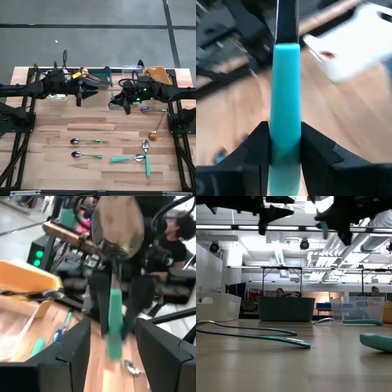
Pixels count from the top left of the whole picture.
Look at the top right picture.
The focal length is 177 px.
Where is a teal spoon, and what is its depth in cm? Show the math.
Location: (286, 93)
Opposite edges: (271, 97), (300, 98)
Span in pixels = sqrt((300 - 271)^2 + (98 - 97)^2) = 29 px
True span: about 1.3 cm
Distance = focal length * true span / span in pixels = 177 * 1.3 / 29 = 7.9 cm
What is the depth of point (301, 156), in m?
0.089
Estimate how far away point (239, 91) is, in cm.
59.9
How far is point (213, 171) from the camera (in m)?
0.035
